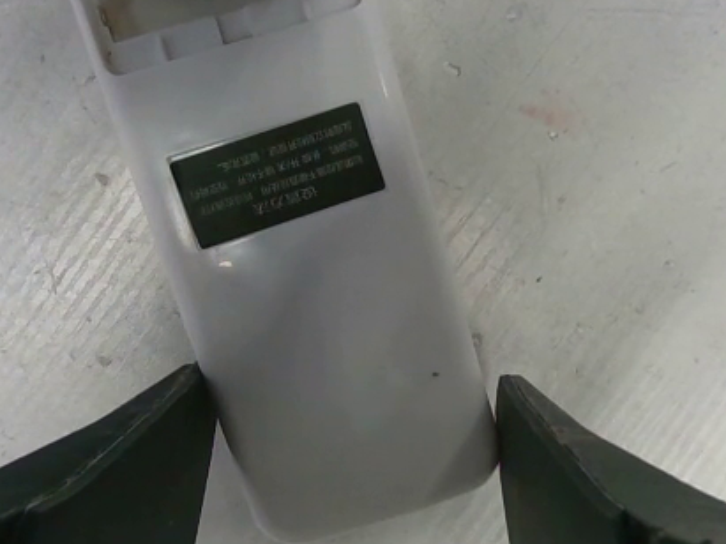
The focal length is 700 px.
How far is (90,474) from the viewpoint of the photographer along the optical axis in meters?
0.088

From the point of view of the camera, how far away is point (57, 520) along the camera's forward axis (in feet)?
0.251

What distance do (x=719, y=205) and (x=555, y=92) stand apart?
0.160 ft

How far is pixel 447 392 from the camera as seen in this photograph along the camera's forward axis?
0.138 m

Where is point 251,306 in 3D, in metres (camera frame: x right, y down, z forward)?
(-0.021, 0.007, 0.132)

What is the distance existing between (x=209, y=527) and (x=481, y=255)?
0.297ft

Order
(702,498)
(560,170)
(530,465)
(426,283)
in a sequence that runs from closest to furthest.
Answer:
(702,498) → (530,465) → (426,283) → (560,170)

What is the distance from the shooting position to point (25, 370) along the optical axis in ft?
0.499

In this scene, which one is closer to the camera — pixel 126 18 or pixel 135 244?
pixel 126 18

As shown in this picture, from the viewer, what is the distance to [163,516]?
4.43 inches

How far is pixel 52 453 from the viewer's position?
0.315 feet

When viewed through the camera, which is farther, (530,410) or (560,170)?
(560,170)

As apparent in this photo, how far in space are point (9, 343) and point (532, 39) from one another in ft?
0.430

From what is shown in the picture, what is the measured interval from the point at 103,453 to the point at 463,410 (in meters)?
0.071

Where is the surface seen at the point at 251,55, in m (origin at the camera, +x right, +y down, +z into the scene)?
(-0.020, -0.039, 0.127)

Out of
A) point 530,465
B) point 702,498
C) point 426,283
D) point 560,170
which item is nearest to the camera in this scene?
point 702,498

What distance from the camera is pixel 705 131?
0.522 ft

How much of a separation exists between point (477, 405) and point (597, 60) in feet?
0.263

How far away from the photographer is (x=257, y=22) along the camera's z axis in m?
0.127

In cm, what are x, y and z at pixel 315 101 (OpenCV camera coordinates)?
(-0.9, -3.1, 12.8)

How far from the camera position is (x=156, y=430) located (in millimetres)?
109

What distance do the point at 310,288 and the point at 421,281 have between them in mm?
21

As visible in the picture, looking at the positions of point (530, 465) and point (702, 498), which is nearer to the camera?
point (702, 498)
